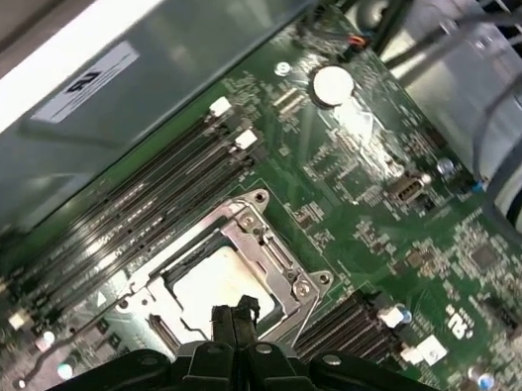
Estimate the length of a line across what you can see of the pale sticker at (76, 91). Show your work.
Real size ~ 3.1 cm
Opposite edges: (41, 121), (132, 47)
Size in pixels = sqrt((132 - 41)**2 + (121 - 47)**2) = 117 px
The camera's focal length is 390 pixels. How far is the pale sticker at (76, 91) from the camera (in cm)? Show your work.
Distance from the camera = focal length * real size / size in pixels = 390 * 3.1 / 117 = 10.3 cm
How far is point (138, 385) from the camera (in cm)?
9.4
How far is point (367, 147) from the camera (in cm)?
21.0
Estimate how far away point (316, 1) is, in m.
0.203
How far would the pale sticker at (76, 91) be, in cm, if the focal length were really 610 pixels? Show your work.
Distance from the camera = focal length * real size / size in pixels = 610 * 3.1 / 117 = 16.2 cm
